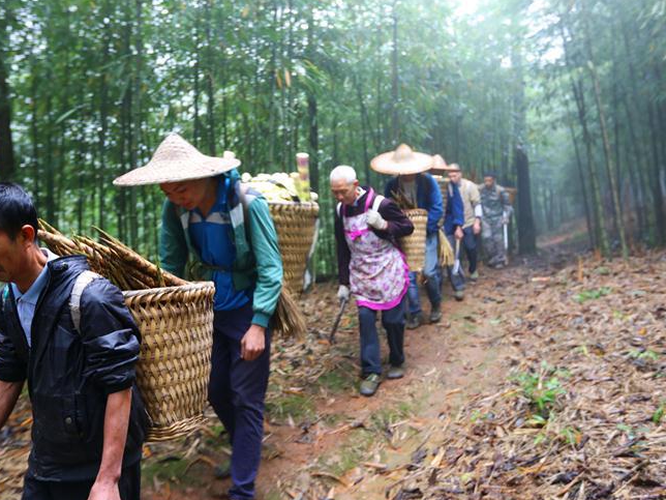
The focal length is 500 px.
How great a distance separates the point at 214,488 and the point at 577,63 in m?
7.63

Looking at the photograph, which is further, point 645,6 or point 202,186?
point 645,6

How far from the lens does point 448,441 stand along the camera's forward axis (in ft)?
9.55

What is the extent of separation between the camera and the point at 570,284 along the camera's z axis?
628cm

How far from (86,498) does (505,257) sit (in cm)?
855

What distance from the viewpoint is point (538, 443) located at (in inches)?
103

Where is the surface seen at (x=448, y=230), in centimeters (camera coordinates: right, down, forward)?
(138, -24, 628)

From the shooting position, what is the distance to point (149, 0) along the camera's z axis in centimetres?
377

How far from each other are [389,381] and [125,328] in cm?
287

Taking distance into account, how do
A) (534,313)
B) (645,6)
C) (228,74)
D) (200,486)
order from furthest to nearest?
(645,6), (534,313), (228,74), (200,486)

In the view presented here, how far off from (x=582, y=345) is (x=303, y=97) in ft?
12.3

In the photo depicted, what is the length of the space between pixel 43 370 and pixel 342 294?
285 centimetres

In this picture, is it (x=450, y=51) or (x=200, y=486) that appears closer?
(x=200, y=486)

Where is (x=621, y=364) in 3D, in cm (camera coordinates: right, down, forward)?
(179, 72, 336)

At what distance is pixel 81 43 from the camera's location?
155 inches

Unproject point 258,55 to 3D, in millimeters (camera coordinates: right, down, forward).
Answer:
(-677, -1741, 4411)

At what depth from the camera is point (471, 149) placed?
991cm

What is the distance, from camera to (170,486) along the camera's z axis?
2693 mm

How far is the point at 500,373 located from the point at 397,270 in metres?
1.05

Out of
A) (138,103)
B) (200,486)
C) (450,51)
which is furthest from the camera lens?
(450,51)

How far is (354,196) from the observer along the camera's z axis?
12.1 ft

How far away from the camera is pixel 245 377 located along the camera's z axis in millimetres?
2391
